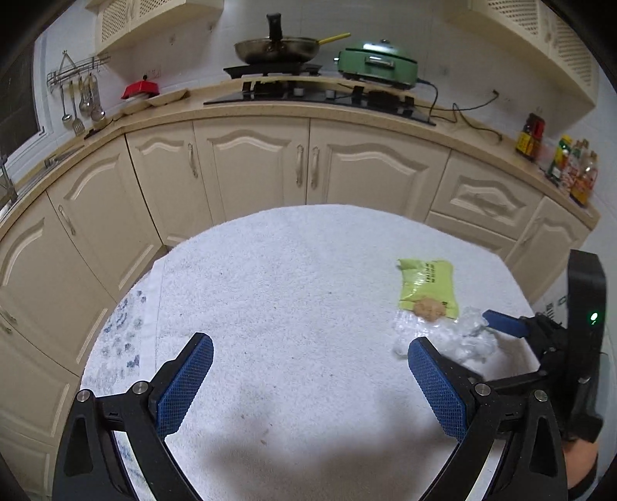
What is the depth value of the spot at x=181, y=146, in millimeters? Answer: roughly 938 mm
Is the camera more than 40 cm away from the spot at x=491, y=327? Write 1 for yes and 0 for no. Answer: 0
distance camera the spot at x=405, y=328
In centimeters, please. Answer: roughly 25.9 cm
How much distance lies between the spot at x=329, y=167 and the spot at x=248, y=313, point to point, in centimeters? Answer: roughly 75.9 cm
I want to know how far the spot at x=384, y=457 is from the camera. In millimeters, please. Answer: roughly 161 mm
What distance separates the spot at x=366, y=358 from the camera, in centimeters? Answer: roughly 23.9 cm
